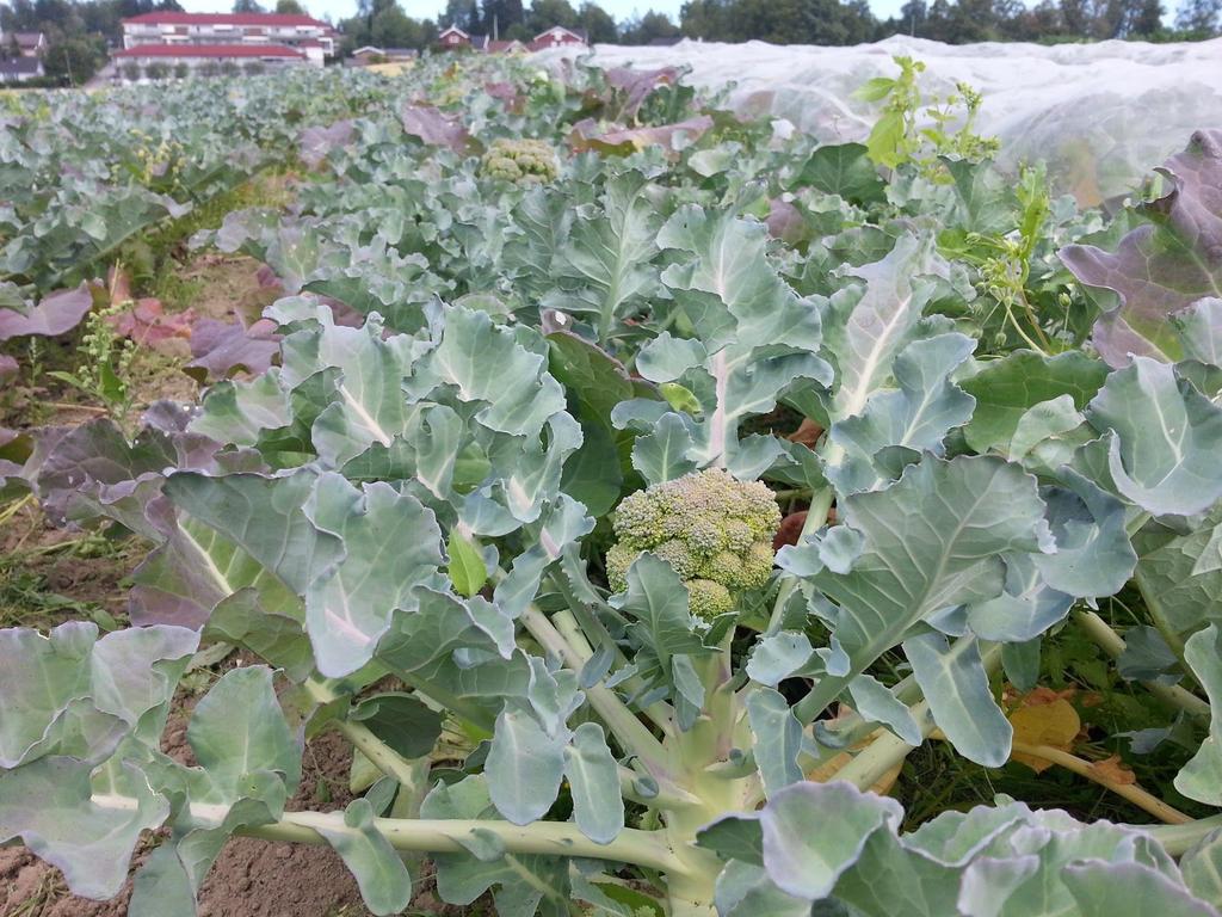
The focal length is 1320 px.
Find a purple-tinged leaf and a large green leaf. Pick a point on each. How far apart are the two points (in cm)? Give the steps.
Purple-tinged leaf: pixel (640, 137), depth ≈ 256.4 cm
Large green leaf: pixel (917, 557), depth ≈ 77.0 cm
Offset in the image plane ≈ 69.2 cm
Depth offset = 256.4 − 77.0 = 179.4 cm
Distance = √(offset in the image plane² + depth offset²) = √(69.2² + 179.4²) = 192.3 cm
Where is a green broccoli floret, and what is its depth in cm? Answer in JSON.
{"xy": [699, 536], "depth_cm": 87.8}
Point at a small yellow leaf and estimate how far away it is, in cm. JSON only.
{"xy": [1044, 728], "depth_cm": 108.0}
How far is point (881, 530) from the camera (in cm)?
77.3
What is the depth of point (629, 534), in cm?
91.7
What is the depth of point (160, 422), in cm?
116.0
